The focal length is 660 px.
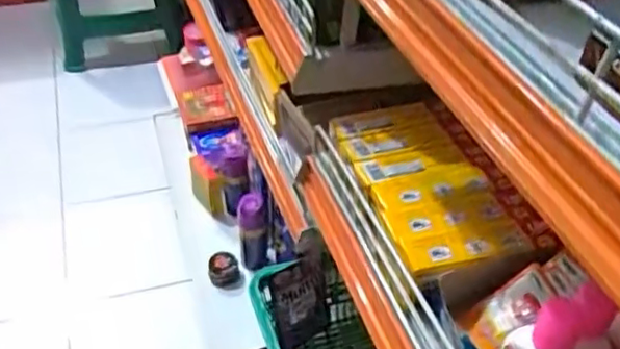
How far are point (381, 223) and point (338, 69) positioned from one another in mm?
170

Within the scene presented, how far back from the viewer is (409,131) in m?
0.597

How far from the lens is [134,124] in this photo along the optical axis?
172.1cm

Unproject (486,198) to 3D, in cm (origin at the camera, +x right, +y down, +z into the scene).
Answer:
(14.5, 2.0, 53.8)

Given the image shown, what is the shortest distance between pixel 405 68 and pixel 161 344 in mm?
1078

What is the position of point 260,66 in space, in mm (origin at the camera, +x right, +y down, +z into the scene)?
(-71, -156, 957)

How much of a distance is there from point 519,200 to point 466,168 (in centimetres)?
5.8

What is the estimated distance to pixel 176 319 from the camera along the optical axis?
1431mm

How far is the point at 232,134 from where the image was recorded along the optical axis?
4.754 ft

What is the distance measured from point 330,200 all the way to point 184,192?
34.50 inches

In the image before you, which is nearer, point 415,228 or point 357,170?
point 415,228

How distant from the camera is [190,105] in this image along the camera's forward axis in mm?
1526

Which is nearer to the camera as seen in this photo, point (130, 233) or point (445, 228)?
point (445, 228)

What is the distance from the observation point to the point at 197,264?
134.2 cm

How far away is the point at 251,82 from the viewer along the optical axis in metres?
1.005

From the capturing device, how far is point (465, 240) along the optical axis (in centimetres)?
49.9

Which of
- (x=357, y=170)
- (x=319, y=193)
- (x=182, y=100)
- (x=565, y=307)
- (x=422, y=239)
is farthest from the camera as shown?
(x=182, y=100)

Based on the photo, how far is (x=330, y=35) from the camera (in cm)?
60.2

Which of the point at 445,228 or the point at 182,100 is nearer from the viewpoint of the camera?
the point at 445,228

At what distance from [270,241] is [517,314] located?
0.782 metres

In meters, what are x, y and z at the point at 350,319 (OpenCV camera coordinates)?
(0.049, 0.177, 0.795)

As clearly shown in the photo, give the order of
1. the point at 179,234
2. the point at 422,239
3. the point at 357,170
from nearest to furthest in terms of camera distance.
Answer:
1. the point at 422,239
2. the point at 357,170
3. the point at 179,234
